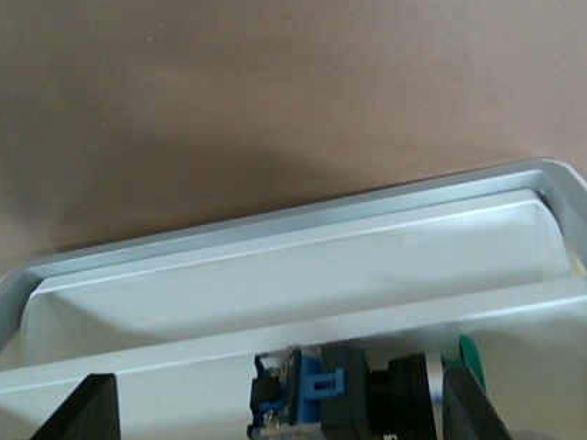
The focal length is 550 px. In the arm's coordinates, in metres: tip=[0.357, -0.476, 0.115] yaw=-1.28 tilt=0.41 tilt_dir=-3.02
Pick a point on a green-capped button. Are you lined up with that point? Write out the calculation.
Green-capped button: at (351, 407)
Spot straight below the gripper: (284, 382)
Offset right in the picture ≈ 0.020 m
Offset up in the picture ≈ -0.011 m
Picture right, in the arm's axes = (cos(yaw), sin(yaw)) = (cos(-1.28), sin(-1.28)) = (0.287, -0.958)
Picture up, in the arm's axes = (-sin(yaw), cos(yaw)) = (0.958, 0.287)
Move = offset right · picture right + offset up · picture up = 0.020 · (0.287, -0.958) + (-0.011) · (0.958, 0.287) = (-0.005, -0.022) m
Goal = tip + move = (0.357, -0.476) + (-0.005, -0.022) = (0.352, -0.498) m
Length of the move = √((-0.005)² + (-0.022)²) = 0.023 m
Lined up (within 0.02 m)? 0.023 ≥ 0.02, so no
